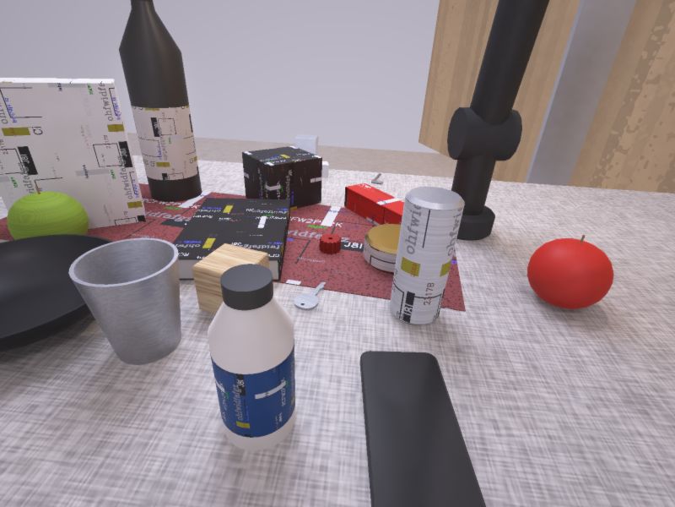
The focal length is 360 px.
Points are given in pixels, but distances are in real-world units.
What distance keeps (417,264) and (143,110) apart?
1.635 ft

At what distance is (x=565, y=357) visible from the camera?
1.122 ft

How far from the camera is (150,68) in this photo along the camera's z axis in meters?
0.531

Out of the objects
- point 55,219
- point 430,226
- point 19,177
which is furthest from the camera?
point 19,177

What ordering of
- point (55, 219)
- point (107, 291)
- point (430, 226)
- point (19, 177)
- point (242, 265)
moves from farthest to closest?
point (19, 177), point (55, 219), point (430, 226), point (107, 291), point (242, 265)

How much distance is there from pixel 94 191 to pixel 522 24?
59.2 cm

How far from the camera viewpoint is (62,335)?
0.338 metres

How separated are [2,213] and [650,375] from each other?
86.5 centimetres

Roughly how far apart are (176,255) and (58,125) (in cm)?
31.8

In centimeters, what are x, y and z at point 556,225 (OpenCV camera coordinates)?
(38.0, -4.9, 62.1)

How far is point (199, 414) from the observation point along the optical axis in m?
0.271

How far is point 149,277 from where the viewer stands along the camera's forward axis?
270 millimetres

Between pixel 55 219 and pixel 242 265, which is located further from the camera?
pixel 55 219

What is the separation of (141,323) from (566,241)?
0.429 metres

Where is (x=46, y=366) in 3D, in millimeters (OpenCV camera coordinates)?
(-248, 96, 305)

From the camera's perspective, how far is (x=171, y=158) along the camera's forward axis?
59.8 cm

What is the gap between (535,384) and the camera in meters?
0.312

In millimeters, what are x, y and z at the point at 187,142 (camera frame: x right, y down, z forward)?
(-255, -189, 609)

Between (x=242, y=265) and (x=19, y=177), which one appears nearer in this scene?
(x=242, y=265)

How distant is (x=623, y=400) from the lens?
0.986 feet

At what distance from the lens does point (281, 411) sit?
24.1 cm

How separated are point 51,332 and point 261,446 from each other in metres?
0.208
